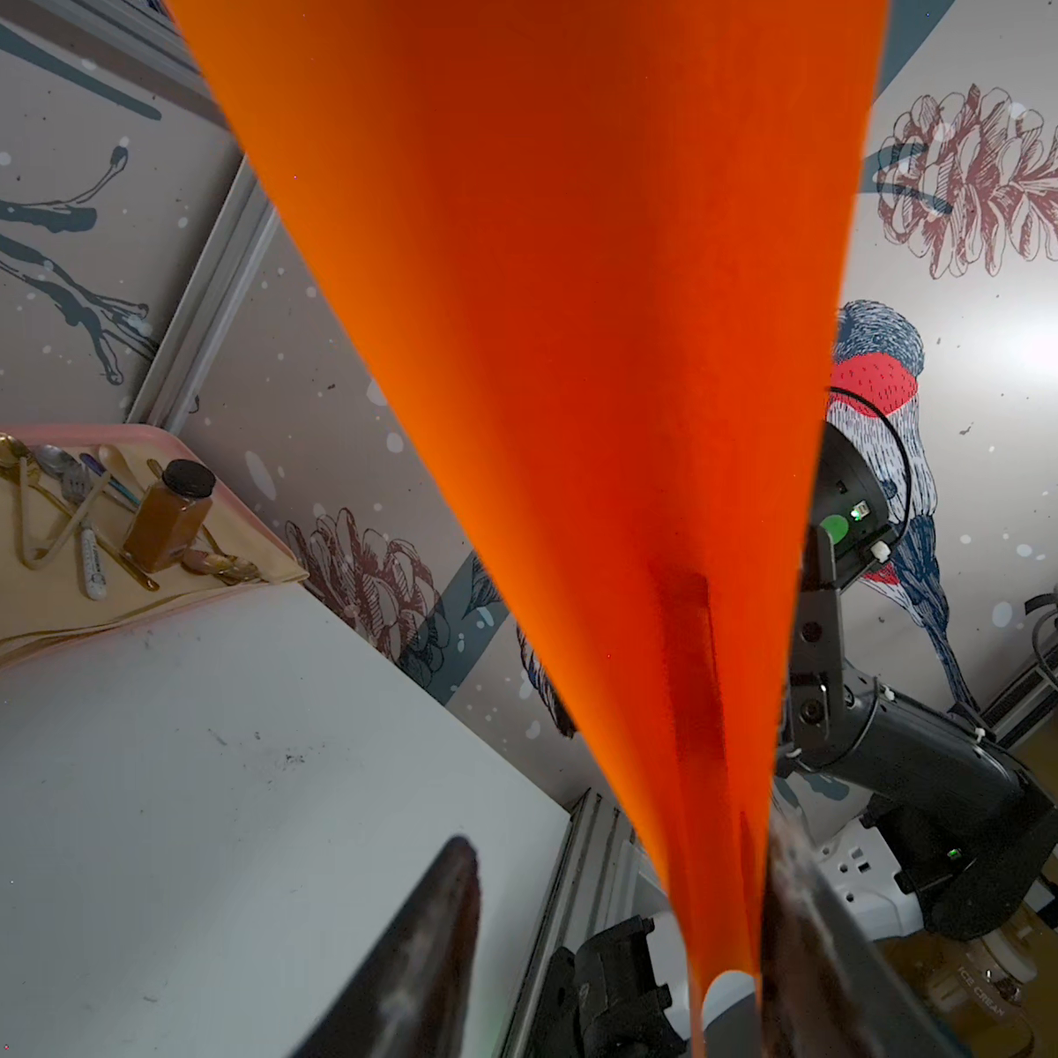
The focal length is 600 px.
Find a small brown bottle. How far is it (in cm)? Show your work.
Pixel: (181, 497)
Edges: (144, 569), (196, 463)
Span in the image = sqrt((196 - 144)^2 + (569 - 463)^2) = 118 px
Physical span ≈ 11.5 cm
Distance from the camera = focal length * physical span / span in the image = 600 * 11.5 / 118 = 58.5 cm
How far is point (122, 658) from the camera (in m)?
0.53
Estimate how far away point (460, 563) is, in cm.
76.6
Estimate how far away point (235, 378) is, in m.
0.77
